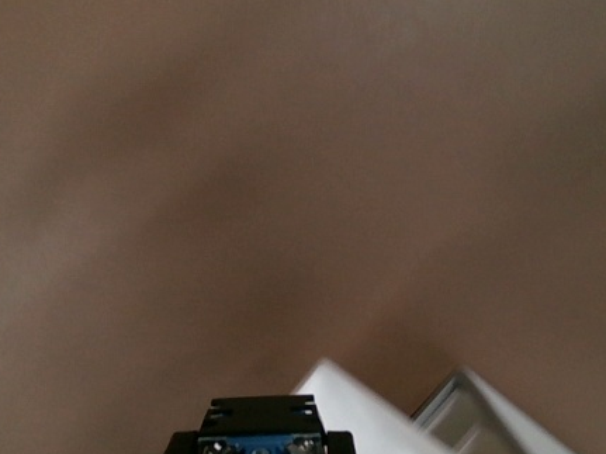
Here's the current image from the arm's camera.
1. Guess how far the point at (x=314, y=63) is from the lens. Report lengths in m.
0.466 m.
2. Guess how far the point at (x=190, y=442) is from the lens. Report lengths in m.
0.147 m.
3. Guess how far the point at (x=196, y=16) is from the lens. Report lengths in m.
0.460 m.
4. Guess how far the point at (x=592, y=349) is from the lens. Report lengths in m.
0.503 m.
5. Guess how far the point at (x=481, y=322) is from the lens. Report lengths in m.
0.499 m.
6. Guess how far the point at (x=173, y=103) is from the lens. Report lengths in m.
0.470 m.
